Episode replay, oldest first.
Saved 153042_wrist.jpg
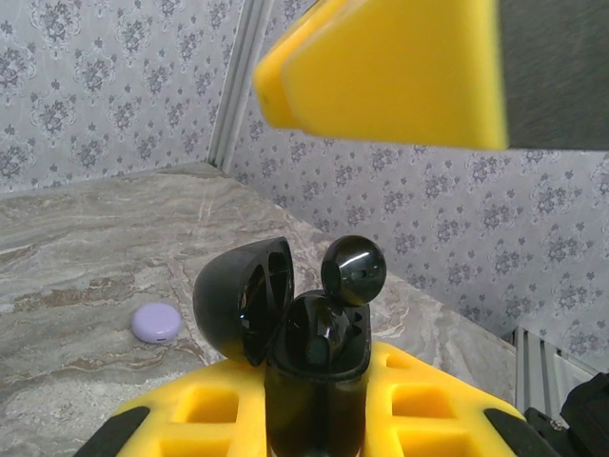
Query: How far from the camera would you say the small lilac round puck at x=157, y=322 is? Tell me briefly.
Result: Around 39.2 cm.
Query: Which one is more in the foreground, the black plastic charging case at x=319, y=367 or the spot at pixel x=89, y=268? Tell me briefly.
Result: Going with the black plastic charging case at x=319, y=367.
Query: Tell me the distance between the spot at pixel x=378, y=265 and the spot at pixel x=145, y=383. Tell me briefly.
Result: Close to 34.5 cm.
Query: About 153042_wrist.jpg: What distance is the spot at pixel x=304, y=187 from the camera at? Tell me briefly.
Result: Somewhere near 82.7 cm.
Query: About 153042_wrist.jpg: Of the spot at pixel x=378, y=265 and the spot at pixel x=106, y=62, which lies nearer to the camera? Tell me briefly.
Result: the spot at pixel x=378, y=265
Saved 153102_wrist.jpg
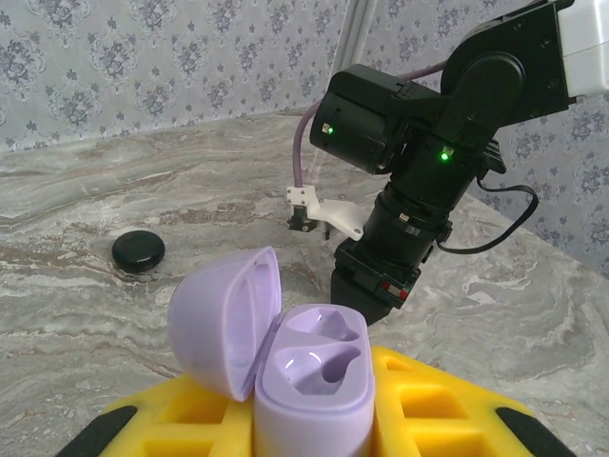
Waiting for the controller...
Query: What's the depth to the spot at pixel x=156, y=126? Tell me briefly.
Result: About 61.9 cm from the camera.
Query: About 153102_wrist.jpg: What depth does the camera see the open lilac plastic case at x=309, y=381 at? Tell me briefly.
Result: 7.0 cm.
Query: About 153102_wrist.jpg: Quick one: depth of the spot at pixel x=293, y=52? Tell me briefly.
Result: About 73.7 cm from the camera.
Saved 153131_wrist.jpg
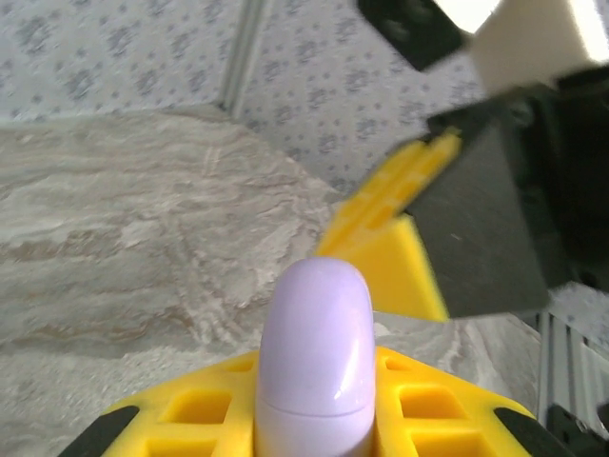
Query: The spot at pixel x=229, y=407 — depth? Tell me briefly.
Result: 6.2 cm.
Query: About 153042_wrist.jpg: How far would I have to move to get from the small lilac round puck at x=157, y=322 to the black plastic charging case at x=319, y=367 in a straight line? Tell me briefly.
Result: Somewhere around 37.0 cm.
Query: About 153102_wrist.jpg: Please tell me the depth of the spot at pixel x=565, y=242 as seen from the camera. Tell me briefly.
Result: Roughly 64.5 cm.
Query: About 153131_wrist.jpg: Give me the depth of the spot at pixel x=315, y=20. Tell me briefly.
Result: Estimated at 67.0 cm.
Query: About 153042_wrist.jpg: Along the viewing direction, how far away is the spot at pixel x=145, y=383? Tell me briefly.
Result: About 34.9 cm from the camera.
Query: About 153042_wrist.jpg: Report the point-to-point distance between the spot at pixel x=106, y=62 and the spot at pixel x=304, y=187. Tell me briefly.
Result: Estimated: 43.1 cm.
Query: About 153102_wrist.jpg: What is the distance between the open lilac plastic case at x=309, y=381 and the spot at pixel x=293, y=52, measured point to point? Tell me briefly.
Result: Estimated: 76.7 cm.
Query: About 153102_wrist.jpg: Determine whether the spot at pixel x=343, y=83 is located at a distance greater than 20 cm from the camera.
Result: yes
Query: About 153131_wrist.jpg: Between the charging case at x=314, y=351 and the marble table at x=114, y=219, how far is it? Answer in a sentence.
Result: It's about 41.8 cm.
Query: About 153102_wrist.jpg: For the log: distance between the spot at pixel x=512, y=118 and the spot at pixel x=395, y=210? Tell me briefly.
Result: approx 10.0 cm
